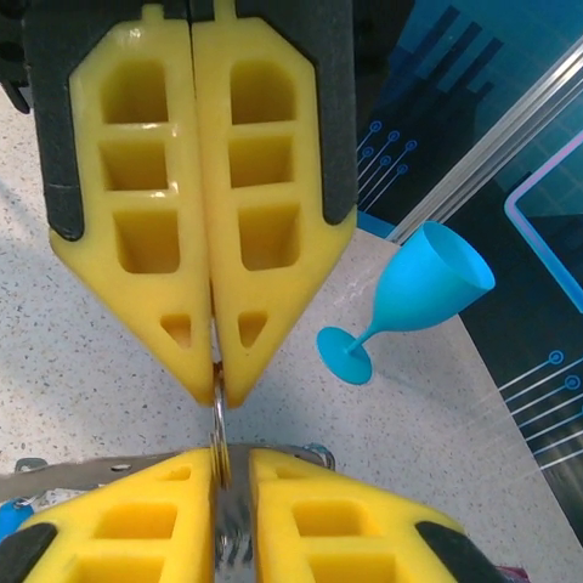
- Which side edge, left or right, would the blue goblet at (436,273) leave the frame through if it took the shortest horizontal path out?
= right
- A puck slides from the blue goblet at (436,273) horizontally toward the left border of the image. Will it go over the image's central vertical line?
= yes
